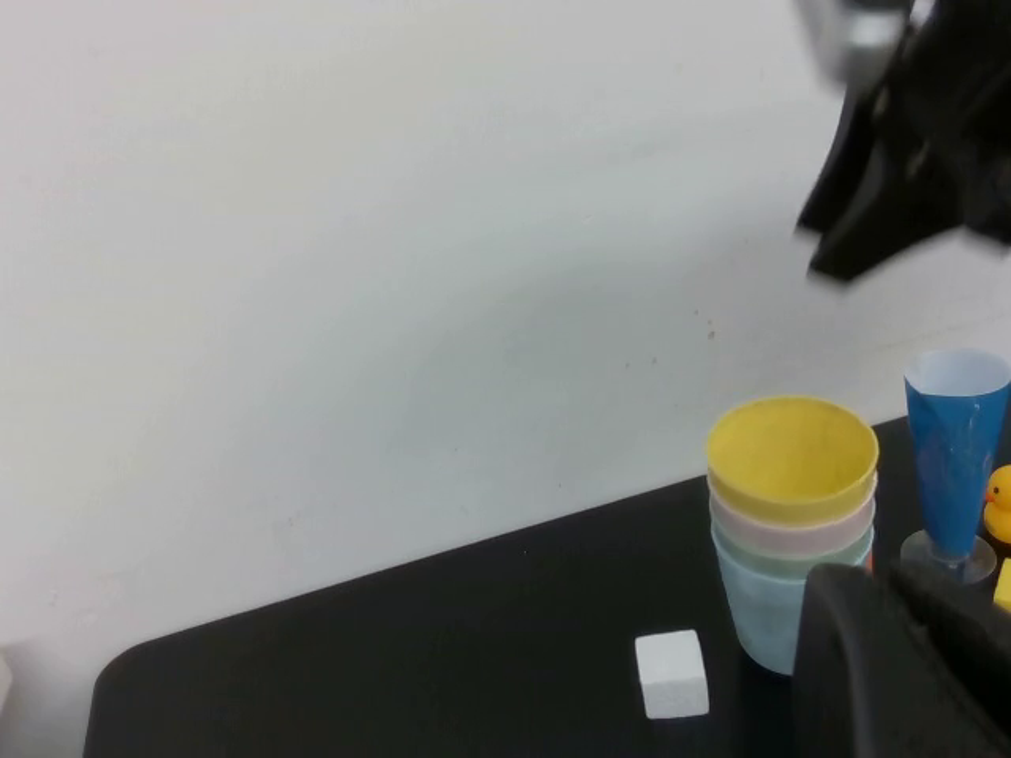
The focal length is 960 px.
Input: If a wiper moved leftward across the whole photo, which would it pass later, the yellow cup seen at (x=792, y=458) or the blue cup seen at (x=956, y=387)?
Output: the yellow cup
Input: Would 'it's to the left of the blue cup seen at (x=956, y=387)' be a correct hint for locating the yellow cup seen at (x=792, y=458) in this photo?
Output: yes
